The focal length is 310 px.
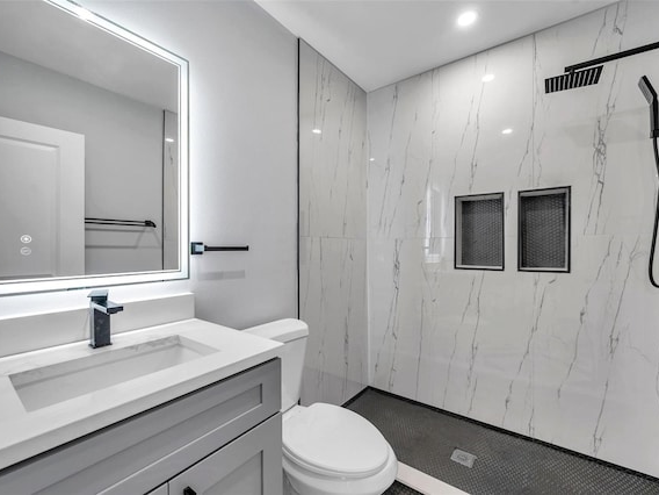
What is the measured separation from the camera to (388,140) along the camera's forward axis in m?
2.50

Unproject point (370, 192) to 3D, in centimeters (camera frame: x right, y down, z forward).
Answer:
(35, -46, 261)

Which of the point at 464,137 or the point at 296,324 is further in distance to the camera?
the point at 464,137

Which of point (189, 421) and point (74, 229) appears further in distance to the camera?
point (74, 229)

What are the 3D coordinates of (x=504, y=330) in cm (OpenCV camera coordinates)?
(114, 54, 199)

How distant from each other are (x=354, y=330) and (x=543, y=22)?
2.33 meters

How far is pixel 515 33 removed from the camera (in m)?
1.86

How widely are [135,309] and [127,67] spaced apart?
939 millimetres

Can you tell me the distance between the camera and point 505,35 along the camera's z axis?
1.89 metres

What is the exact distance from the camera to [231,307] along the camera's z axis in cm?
158

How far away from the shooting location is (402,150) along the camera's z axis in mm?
2419

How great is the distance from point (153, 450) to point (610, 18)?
274 centimetres

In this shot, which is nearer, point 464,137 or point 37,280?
point 37,280

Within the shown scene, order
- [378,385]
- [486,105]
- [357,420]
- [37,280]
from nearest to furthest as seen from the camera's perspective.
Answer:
[37,280] < [357,420] < [486,105] < [378,385]

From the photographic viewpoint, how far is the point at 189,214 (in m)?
1.40

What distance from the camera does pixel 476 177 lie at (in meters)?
2.07

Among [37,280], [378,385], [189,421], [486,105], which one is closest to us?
[189,421]

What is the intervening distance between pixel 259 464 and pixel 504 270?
1782 mm

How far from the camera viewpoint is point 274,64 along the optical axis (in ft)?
5.92

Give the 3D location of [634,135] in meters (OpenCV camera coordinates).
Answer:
(1.61, -0.59, 1.60)

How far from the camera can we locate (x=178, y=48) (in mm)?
1374

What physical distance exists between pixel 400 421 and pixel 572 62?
2.50 m

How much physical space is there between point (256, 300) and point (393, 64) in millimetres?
1878
